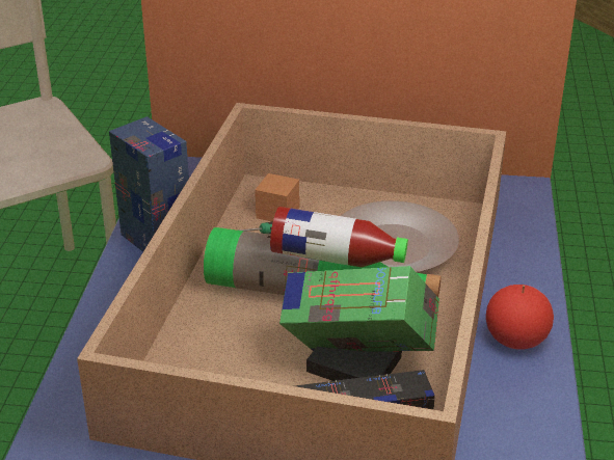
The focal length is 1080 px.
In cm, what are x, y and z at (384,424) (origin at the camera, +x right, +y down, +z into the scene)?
(7.8, 19.4, 108.6)

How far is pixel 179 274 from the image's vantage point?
4.623 ft

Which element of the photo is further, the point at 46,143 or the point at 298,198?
the point at 46,143

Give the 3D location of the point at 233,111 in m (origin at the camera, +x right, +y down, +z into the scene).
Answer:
(-0.109, -0.176, 1.598)

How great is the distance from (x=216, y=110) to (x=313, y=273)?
573mm

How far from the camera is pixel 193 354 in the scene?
1.323 m

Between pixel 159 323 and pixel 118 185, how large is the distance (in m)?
0.234

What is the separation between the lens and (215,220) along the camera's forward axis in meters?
1.545

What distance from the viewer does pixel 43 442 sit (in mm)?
1202

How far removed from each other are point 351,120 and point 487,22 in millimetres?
256

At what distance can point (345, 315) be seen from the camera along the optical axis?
3.993ft

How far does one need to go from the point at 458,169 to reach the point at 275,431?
1.966 feet

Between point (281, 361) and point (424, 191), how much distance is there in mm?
427

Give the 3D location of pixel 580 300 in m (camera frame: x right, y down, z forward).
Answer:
(0.685, 0.177, 2.741)

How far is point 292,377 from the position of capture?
1.289m

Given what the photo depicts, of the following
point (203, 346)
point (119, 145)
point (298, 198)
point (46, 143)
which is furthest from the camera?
point (46, 143)

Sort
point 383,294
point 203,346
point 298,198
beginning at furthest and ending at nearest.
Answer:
point 298,198, point 203,346, point 383,294

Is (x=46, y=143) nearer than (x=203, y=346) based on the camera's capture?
No

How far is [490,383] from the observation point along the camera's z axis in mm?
1286

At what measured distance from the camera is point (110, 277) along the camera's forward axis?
1458mm

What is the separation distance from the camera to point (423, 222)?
1.545 m

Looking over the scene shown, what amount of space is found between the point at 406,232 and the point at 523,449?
16.67 inches
